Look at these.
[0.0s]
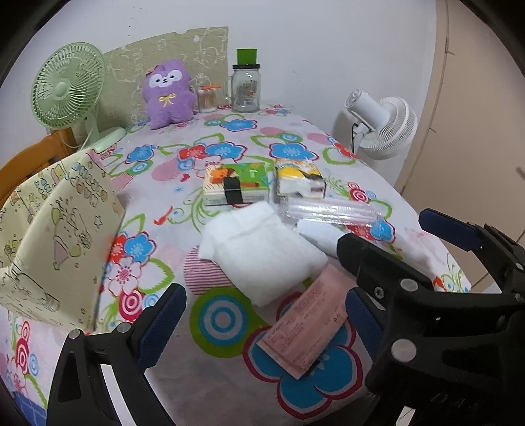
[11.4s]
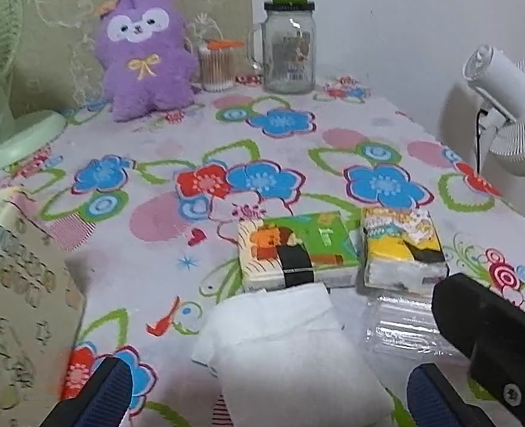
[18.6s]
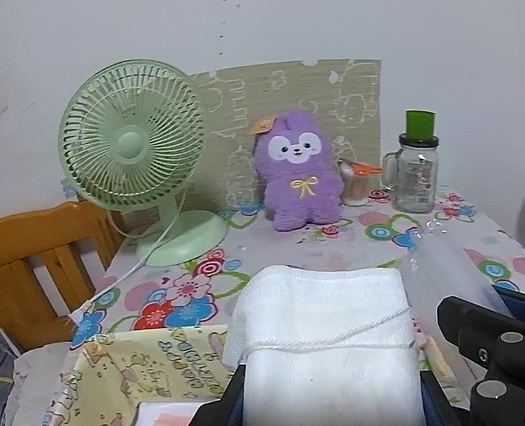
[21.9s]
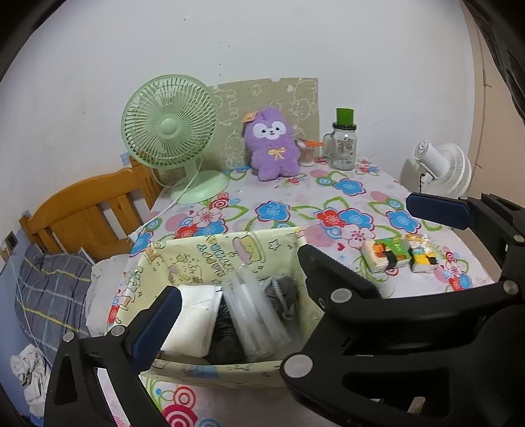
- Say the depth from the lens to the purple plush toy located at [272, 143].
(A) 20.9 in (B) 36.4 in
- (A)
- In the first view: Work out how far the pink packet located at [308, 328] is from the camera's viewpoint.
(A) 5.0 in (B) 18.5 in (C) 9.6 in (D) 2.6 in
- (A)
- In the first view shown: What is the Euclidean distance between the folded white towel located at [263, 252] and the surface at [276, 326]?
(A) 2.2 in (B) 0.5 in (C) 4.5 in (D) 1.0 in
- (A)
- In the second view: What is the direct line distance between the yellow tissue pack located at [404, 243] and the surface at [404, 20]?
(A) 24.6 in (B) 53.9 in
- (A)
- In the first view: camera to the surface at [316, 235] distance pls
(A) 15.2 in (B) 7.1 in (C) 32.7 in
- (B)
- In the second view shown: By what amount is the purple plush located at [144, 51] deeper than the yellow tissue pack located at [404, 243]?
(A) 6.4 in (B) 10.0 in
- (B)
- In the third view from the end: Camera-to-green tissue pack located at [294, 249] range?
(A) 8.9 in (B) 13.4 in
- (A)
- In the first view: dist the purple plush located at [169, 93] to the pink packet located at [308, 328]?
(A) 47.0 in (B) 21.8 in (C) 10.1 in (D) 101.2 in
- (B)
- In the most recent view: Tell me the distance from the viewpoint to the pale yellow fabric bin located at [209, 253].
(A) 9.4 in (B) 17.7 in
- (A)
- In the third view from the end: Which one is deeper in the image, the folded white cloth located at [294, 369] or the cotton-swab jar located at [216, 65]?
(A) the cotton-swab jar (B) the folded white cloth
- (A)
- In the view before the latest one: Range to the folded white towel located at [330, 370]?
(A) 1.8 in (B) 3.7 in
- (B)
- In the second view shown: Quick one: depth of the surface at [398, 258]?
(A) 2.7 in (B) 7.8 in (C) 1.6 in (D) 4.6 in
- (B)
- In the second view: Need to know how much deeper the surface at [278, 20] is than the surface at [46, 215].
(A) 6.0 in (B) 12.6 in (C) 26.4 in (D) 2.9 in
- (A)
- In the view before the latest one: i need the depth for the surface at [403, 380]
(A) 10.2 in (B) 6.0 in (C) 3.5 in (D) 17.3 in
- (C)
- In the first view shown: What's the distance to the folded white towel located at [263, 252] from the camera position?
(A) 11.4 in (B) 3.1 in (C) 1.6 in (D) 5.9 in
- (D)
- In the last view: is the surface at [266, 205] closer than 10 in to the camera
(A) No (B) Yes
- (A)
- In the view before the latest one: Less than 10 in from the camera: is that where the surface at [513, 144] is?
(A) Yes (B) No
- (B)
